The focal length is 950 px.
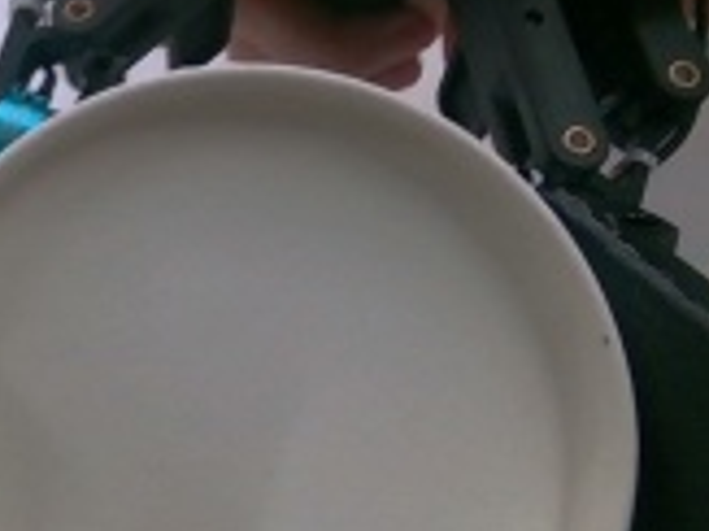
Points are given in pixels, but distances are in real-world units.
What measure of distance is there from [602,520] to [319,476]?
24 mm

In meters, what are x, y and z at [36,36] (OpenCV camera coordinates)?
(-0.054, -0.039, 0.153)

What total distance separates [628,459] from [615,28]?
0.347ft

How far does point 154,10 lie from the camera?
6.32 inches

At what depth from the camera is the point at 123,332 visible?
84 mm

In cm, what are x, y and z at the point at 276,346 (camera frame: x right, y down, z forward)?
(-0.7, 0.7, 8.7)

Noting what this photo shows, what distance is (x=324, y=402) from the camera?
87 mm

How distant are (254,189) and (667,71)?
0.331ft

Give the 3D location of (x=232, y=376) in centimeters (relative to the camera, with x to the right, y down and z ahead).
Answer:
(-1.1, 1.0, 8.6)

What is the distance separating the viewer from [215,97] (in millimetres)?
84

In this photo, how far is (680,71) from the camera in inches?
6.63

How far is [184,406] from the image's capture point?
0.08 meters

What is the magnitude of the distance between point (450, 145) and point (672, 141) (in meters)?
0.09

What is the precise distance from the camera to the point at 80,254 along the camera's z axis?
0.08 metres

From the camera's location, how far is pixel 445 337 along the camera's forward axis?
0.09 meters

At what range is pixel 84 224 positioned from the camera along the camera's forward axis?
3.26 inches

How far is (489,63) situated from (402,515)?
10.4 cm
